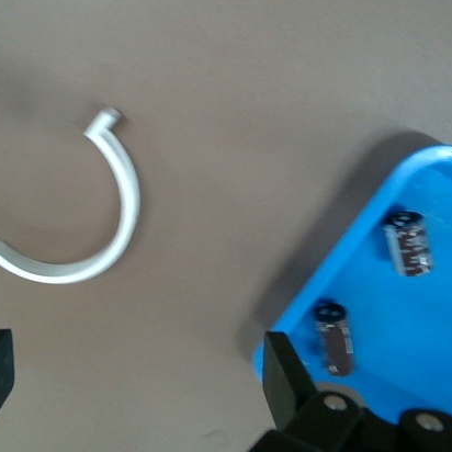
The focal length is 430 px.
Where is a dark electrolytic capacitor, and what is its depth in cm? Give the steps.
Location: (406, 235)
Edge pixels: (401, 212), (415, 275)
Apparent size = sqrt((415 - 401)**2 + (275 - 212)**2) = 65 px
Physical size ~ 5.2 cm
Distance = focal length * physical size / apparent size = 430 * 5.2 / 65 = 34.4 cm
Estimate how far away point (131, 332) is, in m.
0.432
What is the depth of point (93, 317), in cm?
43.1
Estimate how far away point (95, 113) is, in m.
0.361
